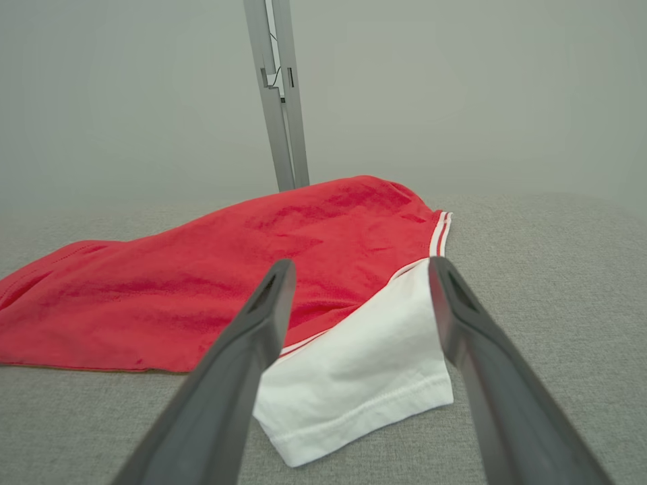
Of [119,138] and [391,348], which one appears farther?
[119,138]

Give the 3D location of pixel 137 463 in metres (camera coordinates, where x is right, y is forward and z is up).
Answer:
(-0.030, 0.054, -0.036)

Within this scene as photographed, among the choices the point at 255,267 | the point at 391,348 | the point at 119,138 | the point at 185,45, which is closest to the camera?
the point at 391,348

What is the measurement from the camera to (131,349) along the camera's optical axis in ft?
0.82

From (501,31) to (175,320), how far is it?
689mm

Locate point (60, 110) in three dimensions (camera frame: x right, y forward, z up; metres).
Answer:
(-0.572, 0.742, 0.288)

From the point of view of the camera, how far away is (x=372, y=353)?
0.20 m

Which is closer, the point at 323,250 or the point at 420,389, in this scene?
the point at 420,389

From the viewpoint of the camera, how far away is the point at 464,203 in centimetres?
43.3

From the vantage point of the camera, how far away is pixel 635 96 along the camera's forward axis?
1.935 ft

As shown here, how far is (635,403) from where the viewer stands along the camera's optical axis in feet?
0.64

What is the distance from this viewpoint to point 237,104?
694 mm

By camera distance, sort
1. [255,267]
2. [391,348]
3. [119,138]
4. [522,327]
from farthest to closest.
[119,138] > [255,267] > [522,327] > [391,348]

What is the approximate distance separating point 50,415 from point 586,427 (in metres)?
0.34

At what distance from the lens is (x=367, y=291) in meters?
0.28

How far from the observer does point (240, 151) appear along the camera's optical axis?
75.1 centimetres

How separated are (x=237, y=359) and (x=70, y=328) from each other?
261 mm

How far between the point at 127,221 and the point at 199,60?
0.39m

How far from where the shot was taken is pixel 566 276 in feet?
0.96

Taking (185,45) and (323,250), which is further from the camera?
(185,45)

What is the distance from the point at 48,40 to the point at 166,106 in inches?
9.84

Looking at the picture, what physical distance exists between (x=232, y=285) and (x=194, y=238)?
0.191 ft

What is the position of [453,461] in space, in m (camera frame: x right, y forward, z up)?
(0.074, 0.182, -0.125)
